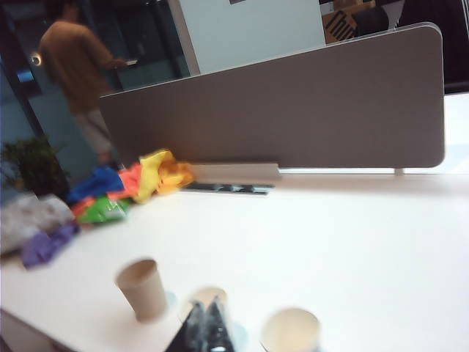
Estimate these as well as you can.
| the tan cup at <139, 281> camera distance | 60.5 cm |
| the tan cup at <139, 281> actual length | 10.3 cm |
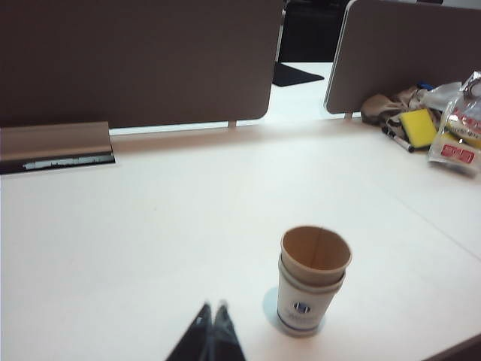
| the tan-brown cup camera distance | 40.8 cm |
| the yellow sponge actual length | 10.3 cm |
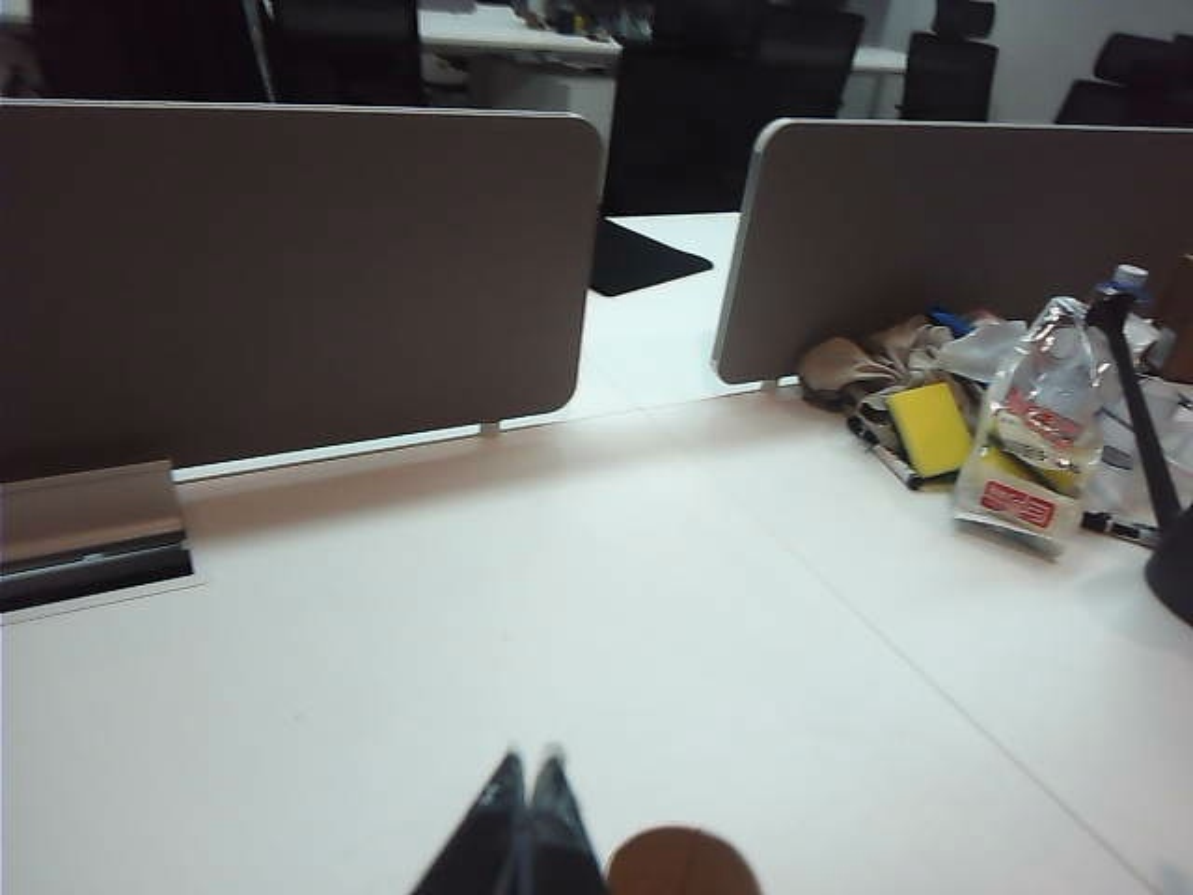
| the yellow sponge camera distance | 97.8 cm |
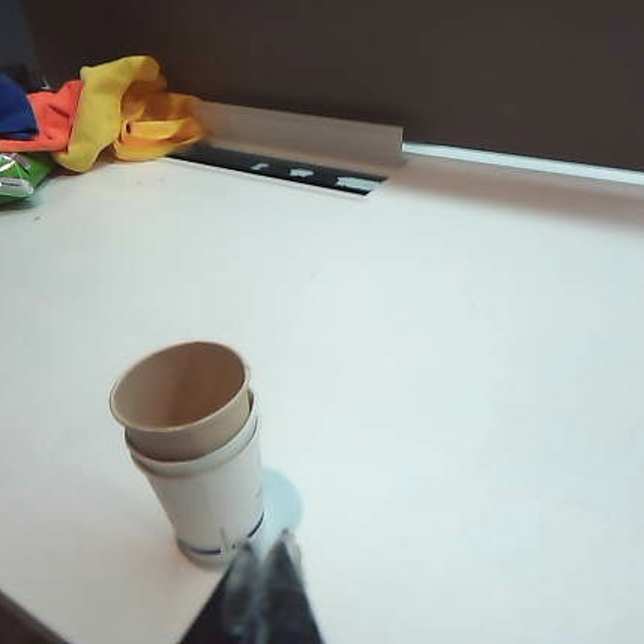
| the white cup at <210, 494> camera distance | 37.2 cm |
